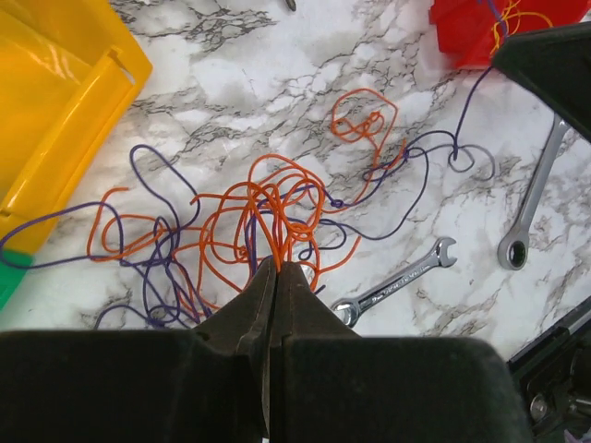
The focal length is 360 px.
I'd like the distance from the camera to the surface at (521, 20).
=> Approximately 35.9 cm
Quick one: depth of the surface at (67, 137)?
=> Approximately 17.4 cm
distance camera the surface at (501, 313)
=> Approximately 39.1 cm
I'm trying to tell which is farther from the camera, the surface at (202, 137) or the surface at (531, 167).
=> The surface at (531, 167)
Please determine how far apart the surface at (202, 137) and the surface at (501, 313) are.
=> Approximately 35.7 cm
